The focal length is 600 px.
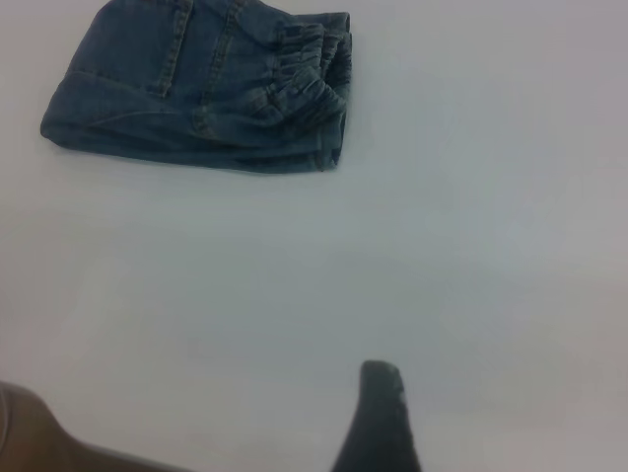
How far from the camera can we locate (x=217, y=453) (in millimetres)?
395

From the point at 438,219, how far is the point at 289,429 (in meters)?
0.207

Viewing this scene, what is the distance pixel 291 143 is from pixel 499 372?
24.5cm

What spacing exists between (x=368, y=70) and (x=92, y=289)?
1.084 ft

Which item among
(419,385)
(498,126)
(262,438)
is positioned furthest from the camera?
(498,126)

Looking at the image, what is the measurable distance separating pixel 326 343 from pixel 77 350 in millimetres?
180

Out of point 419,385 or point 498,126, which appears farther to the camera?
point 498,126

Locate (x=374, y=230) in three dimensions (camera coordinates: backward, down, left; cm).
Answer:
(-48.8, -0.4, -4.9)

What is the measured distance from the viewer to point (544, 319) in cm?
44.8

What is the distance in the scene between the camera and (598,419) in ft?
1.346

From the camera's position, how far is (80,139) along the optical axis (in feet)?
1.719

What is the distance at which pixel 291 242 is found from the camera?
0.480 m

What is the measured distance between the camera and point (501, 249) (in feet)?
1.575

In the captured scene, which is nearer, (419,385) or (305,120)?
(419,385)

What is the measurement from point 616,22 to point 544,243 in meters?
0.300

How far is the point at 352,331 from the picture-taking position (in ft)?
1.444

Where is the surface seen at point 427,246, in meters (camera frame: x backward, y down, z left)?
(-0.481, 0.008, -0.091)

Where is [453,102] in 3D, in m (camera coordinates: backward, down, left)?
(-0.569, -0.126, -0.132)

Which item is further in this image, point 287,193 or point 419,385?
point 287,193

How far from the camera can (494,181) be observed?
517mm

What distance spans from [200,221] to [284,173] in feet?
0.273

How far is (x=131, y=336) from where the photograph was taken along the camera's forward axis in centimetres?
43.9

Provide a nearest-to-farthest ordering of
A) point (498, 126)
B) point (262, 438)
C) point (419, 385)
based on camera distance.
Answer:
point (419, 385) → point (262, 438) → point (498, 126)
